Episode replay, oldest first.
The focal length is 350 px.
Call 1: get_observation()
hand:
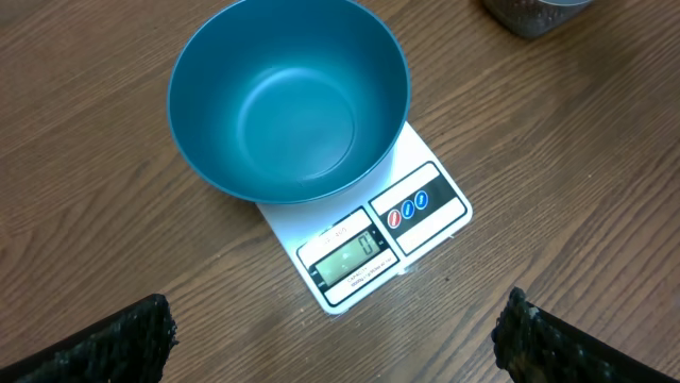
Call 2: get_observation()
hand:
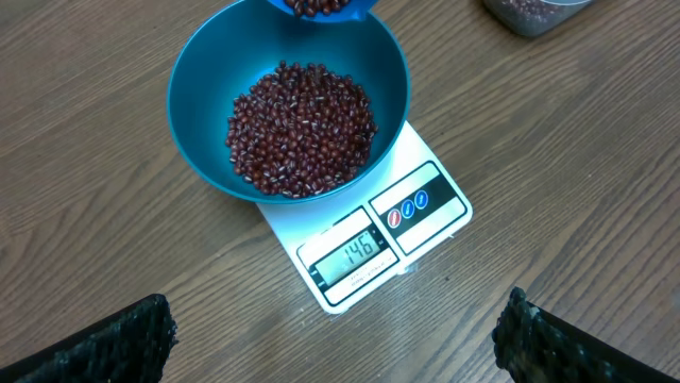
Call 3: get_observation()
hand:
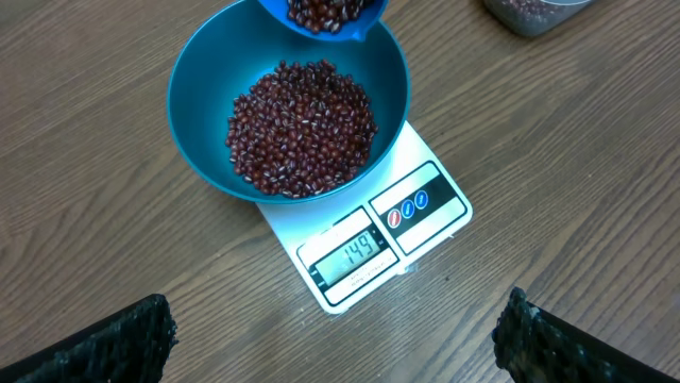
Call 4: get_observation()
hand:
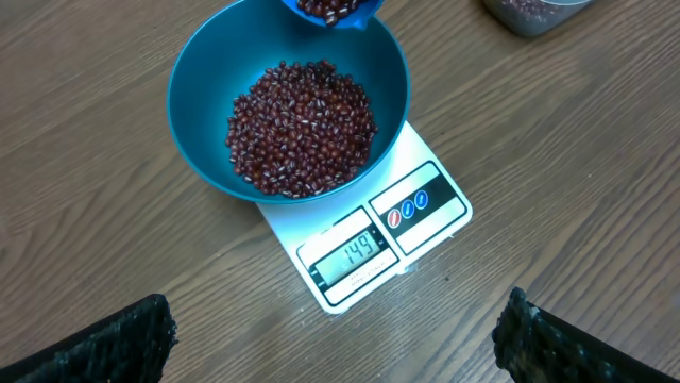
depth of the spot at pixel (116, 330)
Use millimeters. Somewhere near 72 millimetres.
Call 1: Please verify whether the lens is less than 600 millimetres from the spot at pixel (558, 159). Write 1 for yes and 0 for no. 1
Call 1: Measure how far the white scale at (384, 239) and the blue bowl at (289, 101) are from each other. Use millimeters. Estimated: 146 millimetres.
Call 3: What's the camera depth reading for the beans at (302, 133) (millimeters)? The depth is 270 millimetres.
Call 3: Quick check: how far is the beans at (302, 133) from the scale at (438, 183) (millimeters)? approx 125 millimetres
